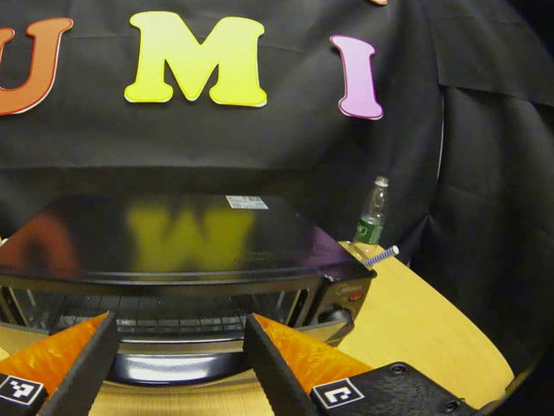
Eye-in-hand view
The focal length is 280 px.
Between pixel x=68, y=105 and pixel x=263, y=68, what's the distance in cm?
45.7 cm
What's the additional depth of pixel x=263, y=68 compared with pixel x=190, y=230 in cm?
35.0 cm
If I'm looking through this camera, how far away is pixel x=236, y=255 in cm?
20.8 cm
Of pixel x=413, y=258 and pixel x=19, y=97, which lies nearer to the camera?
pixel x=19, y=97
Check: pixel x=68, y=105 nearer than 81 cm to camera? (yes/no)
yes
How far into the scene is pixel x=165, y=222, counting from the camera in cm?
24.9 cm
how far away is pixel x=190, y=230 from pixel x=19, y=97
Answer in cm.
56.6 cm
